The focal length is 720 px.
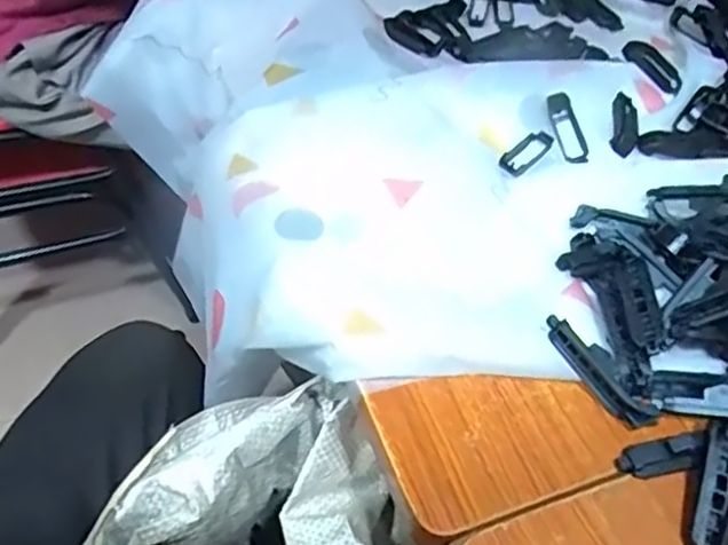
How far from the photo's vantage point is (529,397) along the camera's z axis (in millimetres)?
400

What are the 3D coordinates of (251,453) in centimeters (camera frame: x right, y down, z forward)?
(-7.0, 11.2, 44.2)

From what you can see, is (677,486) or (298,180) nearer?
(677,486)

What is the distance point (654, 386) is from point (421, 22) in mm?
375

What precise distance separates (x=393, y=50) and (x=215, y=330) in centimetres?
26.3

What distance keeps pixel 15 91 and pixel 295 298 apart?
18.58 inches

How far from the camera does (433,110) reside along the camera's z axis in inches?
19.72

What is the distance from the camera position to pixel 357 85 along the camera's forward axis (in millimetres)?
513

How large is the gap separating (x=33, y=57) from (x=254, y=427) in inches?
19.11

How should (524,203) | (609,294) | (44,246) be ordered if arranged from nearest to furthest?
1. (609,294)
2. (524,203)
3. (44,246)

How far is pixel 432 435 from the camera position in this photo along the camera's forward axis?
383 mm

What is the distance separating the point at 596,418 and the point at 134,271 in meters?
0.943

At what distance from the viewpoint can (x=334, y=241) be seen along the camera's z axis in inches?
17.98

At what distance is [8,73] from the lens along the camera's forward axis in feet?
2.342

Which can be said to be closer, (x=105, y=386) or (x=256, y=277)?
(x=256, y=277)

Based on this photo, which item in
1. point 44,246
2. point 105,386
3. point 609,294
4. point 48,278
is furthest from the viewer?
point 48,278

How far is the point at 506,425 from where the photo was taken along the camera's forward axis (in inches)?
15.36

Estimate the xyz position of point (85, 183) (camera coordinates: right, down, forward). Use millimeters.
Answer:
(-342, -109, 880)

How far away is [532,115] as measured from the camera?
51.6 cm

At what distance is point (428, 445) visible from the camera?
37.9 cm

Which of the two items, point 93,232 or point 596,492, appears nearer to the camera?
point 596,492

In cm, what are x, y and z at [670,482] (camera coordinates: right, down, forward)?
(15.8, 10.8, 36.9)

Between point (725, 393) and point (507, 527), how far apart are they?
0.139 meters
